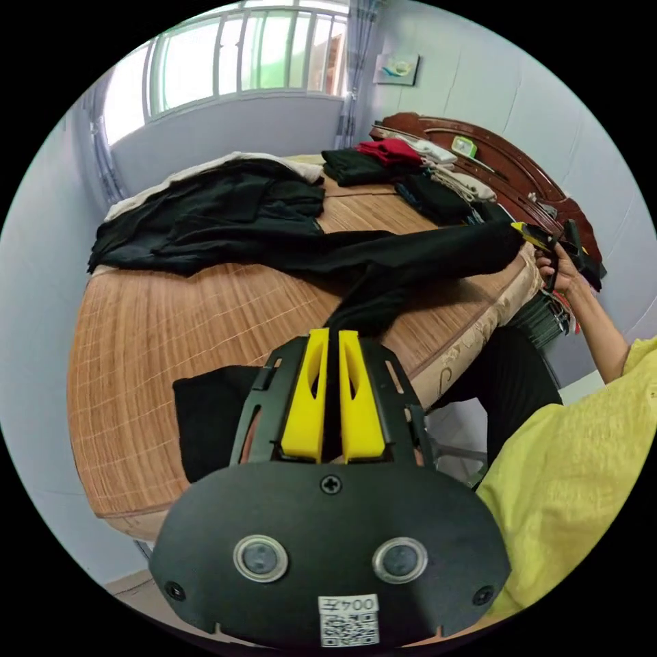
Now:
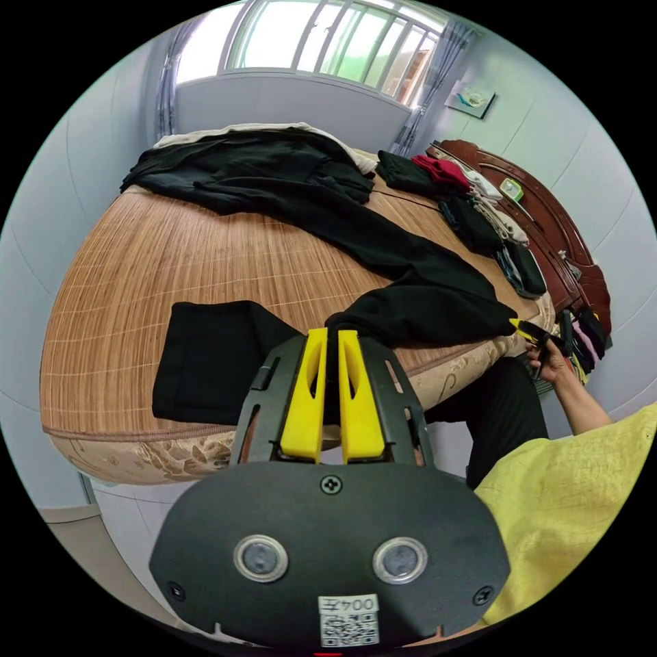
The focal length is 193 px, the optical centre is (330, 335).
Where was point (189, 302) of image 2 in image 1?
[185, 377]
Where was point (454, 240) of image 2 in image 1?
[419, 221]
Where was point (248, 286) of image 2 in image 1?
[230, 346]
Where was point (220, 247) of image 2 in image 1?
[195, 312]
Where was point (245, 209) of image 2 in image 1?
[207, 264]
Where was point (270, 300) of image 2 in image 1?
[254, 354]
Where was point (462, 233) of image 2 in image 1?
[426, 210]
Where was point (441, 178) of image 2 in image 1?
[389, 160]
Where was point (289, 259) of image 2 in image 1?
[261, 304]
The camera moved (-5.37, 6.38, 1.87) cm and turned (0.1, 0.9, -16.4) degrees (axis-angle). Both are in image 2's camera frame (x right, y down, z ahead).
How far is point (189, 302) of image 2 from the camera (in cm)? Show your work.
Match in image 1: (185, 377)
Lens distortion: too large to triangulate
Depth ≈ 32.4 cm
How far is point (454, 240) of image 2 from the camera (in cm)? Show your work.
Match in image 1: (419, 221)
Lens distortion: too large to triangulate
Depth ≈ 80.9 cm
